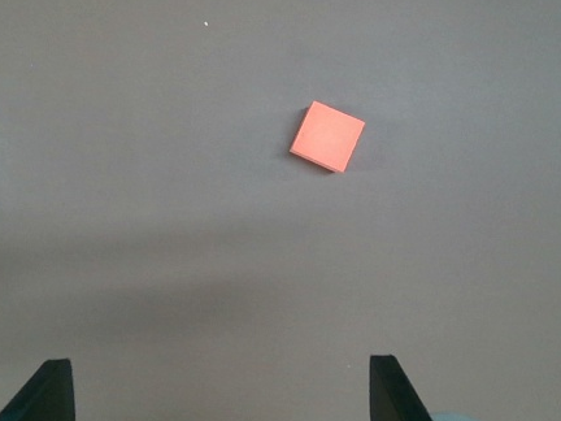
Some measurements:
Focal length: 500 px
### Quick one: depth of the orange cube? No need to be exact.
55 cm.

### How wide does the hand have to open to take the orange cube? No need to be exact.
7 cm.

